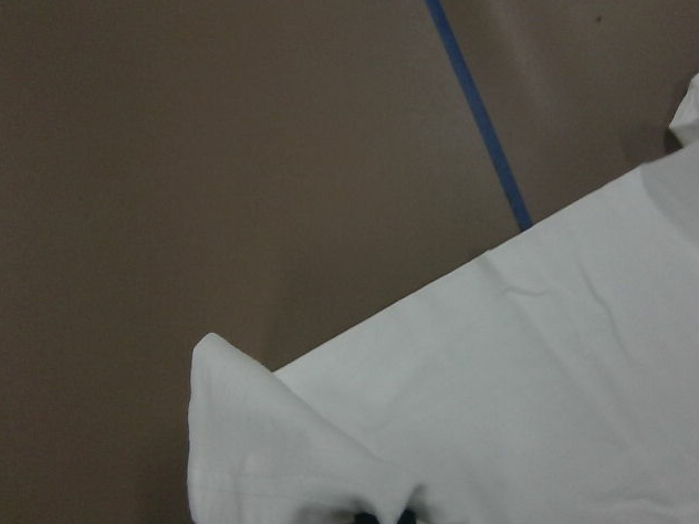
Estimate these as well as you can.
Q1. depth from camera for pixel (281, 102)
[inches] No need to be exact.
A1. Approximately 14 inches.

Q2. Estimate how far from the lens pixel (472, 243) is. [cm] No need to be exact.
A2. I'd estimate 33 centimeters.

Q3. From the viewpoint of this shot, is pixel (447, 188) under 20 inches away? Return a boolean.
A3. true

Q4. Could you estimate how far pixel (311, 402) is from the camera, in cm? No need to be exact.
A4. About 29 centimeters.

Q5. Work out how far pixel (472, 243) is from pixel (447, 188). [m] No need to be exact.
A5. I get 0.04 meters.

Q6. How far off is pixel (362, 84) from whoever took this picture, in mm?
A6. About 360 millimeters.

